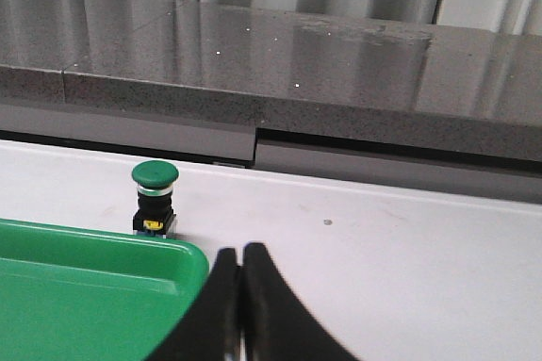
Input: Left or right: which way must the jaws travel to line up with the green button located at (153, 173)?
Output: left
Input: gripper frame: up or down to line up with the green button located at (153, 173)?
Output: down
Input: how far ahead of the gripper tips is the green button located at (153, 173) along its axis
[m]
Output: roughly 0.249 m
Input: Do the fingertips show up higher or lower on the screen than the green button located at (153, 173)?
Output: lower
